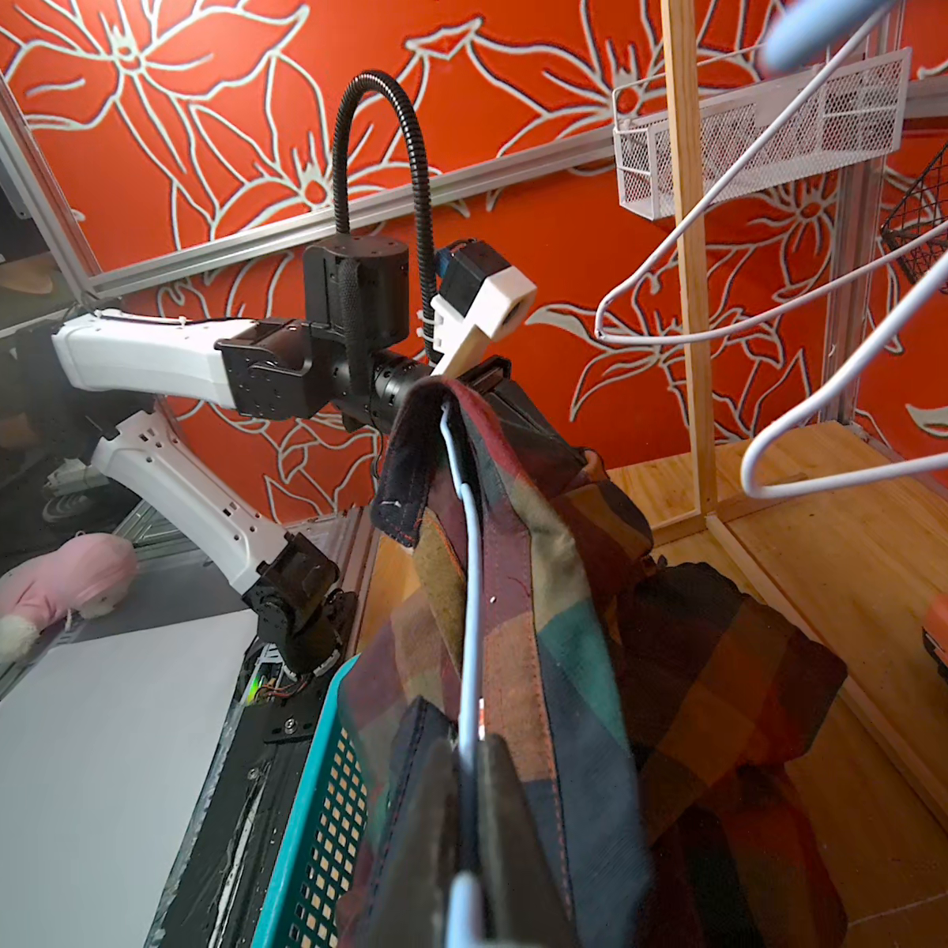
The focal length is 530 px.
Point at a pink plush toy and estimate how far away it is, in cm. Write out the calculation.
Position in the image: (80, 577)
Opposite edges: (15, 566), (48, 626)
Size in pixels = sqrt((48 - 15)**2 + (626 - 566)**2) = 68 px
True size ~ 9.9 cm
Distance from the camera = focal length * true size / size in pixels = 530 * 9.9 / 68 = 77.2 cm
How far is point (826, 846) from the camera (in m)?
0.375
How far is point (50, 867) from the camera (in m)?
0.498
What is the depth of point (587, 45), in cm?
62.4
